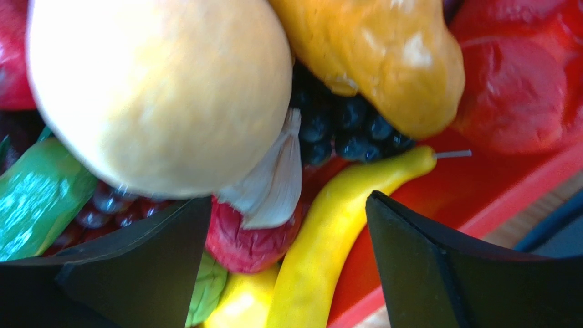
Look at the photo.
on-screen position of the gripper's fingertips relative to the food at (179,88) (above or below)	below
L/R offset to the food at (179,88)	2.4 cm to the left
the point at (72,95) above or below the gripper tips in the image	above
